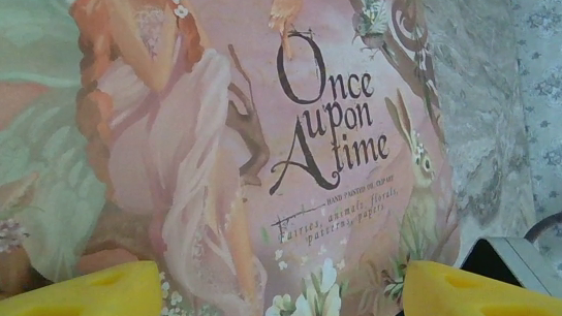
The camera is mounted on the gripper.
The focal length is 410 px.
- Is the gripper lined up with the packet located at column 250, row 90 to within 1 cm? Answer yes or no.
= no
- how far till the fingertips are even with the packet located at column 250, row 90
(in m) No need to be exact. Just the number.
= 0.05
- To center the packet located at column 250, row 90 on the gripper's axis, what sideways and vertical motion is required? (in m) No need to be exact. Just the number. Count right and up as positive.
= -0.01, 0.03
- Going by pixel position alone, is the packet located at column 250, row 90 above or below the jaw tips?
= above
